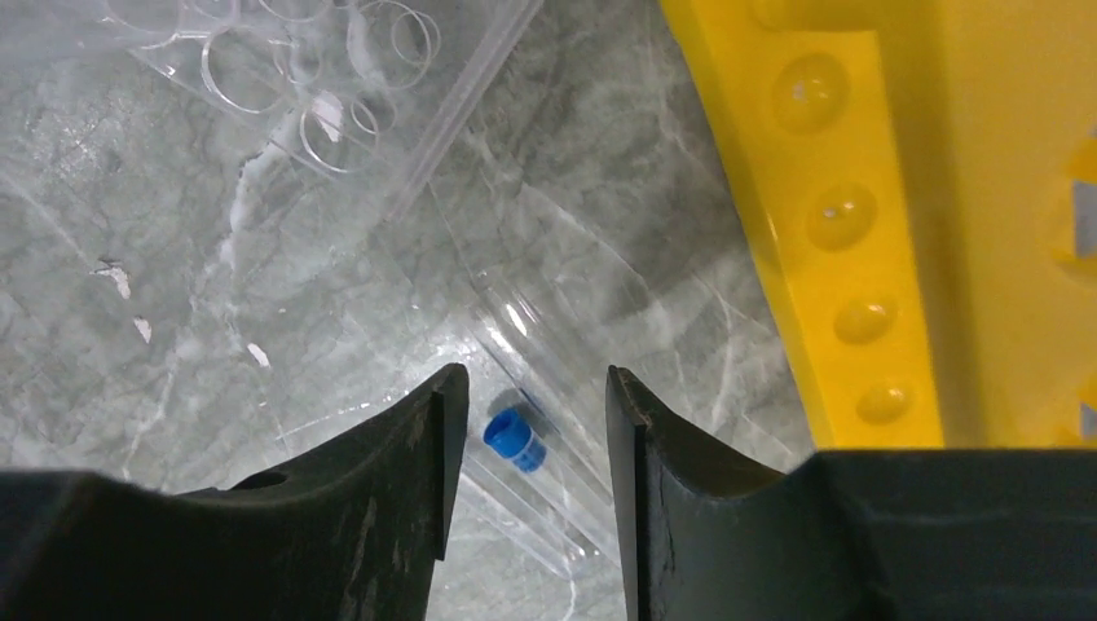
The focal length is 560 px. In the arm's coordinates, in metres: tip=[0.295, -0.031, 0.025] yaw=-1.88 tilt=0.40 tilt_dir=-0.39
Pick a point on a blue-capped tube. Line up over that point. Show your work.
Blue-capped tube: pixel (514, 440)
Where the gripper would land: (537, 340)
Gap right in the picture: about -0.007 m
Gap up in the picture: about -0.031 m
Picture right, in the arm's axes = (cos(yaw), sin(yaw)) = (cos(-1.88), sin(-1.88)) = (-0.304, -0.953)
Picture up, in the arm's axes = (-sin(yaw), cos(yaw)) = (0.953, -0.304)
Move = gap right * picture right + gap up * picture up = -0.007 * (-0.304, -0.953) + (-0.031) * (0.953, -0.304) = (-0.027, 0.016) m
Goal = tip + move = (0.295, -0.031) + (-0.027, 0.016) = (0.268, -0.015) m
Length of the move = sqrt((-0.027)^2 + 0.016^2) = 0.031 m
Lined up already (within 0.02 m)? 0.031 >= 0.02, so no
